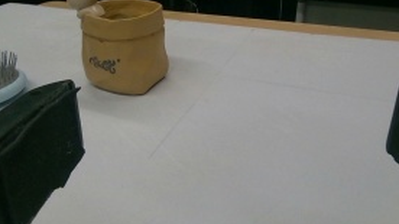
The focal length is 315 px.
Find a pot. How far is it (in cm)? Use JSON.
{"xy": [126, 46], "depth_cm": 27.9}
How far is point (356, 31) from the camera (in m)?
0.491
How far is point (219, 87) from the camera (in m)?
0.314
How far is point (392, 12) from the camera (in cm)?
152.1
